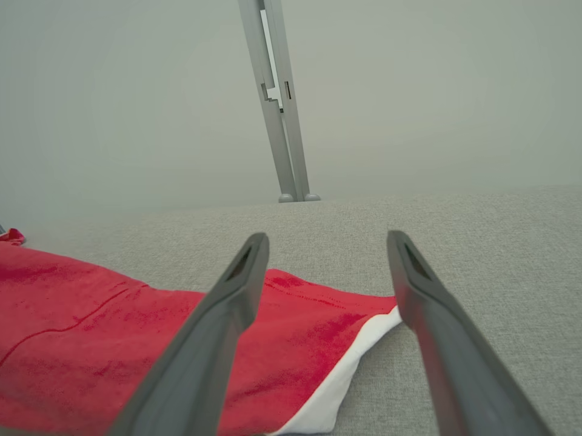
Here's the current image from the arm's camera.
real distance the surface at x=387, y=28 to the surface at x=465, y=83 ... 185 millimetres
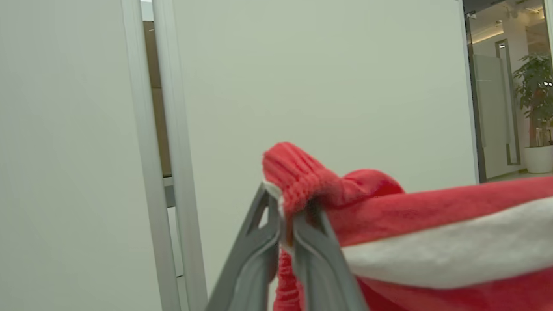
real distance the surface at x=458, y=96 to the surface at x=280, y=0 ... 690 millimetres
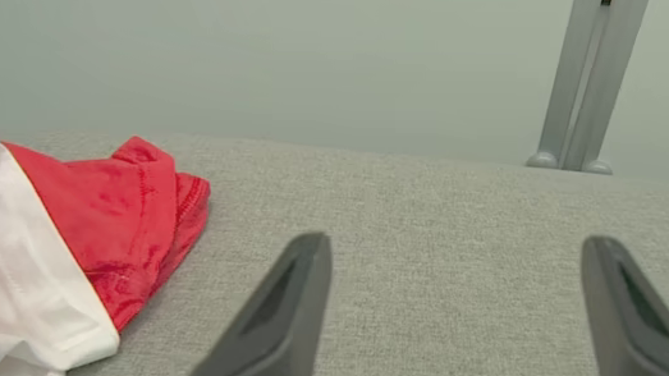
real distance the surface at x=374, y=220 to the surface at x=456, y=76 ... 401 millimetres
